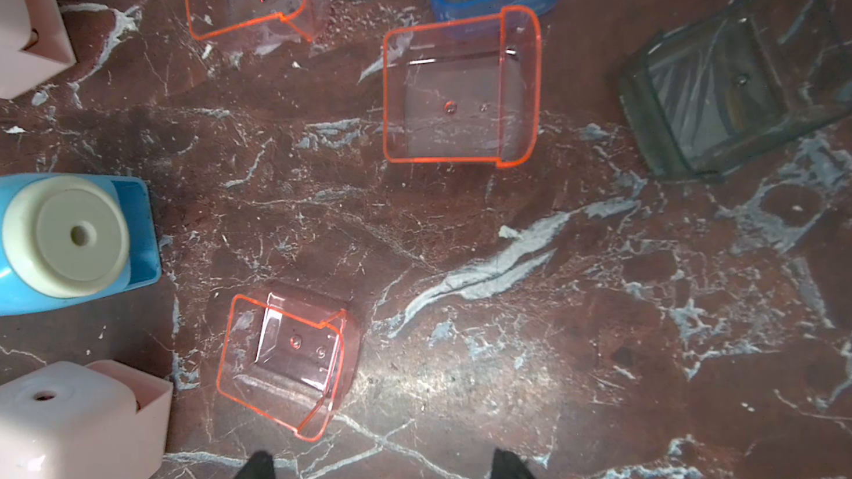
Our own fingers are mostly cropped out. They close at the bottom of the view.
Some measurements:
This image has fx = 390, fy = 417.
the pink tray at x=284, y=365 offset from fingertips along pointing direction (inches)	4.2
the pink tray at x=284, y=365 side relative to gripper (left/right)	left
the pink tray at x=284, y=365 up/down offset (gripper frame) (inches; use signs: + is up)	-2.6
